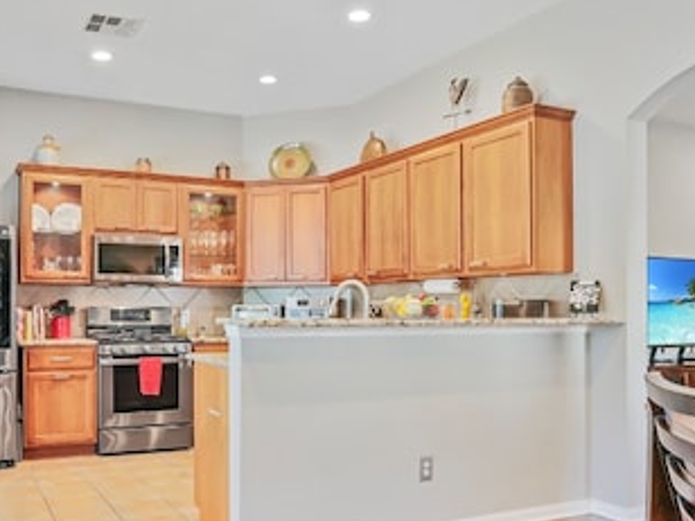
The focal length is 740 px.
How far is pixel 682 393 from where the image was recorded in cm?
128

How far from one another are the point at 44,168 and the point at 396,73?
2.95 m

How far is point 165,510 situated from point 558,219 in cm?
285

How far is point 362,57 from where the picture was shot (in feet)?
18.4

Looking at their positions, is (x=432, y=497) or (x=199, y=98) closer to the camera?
(x=432, y=497)

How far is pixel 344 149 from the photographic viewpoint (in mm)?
6943

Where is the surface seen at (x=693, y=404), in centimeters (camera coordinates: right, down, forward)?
(54, 23, 124)

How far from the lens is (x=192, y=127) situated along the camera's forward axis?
6.97 metres

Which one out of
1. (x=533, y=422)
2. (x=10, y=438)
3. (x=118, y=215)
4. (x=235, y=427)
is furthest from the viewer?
(x=118, y=215)

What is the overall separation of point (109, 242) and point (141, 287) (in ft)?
2.09

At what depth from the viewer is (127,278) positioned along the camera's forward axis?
20.1 feet

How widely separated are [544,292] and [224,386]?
2.36 m

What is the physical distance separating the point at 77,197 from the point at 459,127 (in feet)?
10.2

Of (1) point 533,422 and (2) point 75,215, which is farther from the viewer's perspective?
(2) point 75,215

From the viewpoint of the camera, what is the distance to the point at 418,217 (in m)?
5.42

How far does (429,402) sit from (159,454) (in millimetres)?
2919

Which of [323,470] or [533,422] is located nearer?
[323,470]

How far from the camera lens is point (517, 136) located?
15.0 feet

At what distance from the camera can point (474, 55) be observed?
537 centimetres

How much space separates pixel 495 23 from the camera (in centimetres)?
503

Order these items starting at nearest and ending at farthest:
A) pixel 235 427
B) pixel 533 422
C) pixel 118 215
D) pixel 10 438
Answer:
1. pixel 235 427
2. pixel 533 422
3. pixel 10 438
4. pixel 118 215

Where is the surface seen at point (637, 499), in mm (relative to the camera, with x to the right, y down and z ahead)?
(1538, 1293, 4129)

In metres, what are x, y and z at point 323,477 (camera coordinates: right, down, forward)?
(-0.12, 1.01, 3.39)
